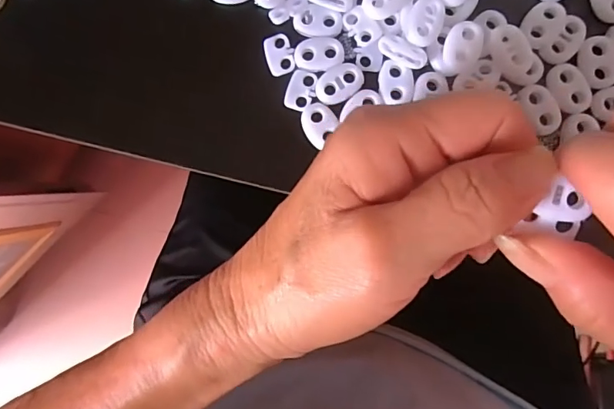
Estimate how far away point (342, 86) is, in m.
0.211
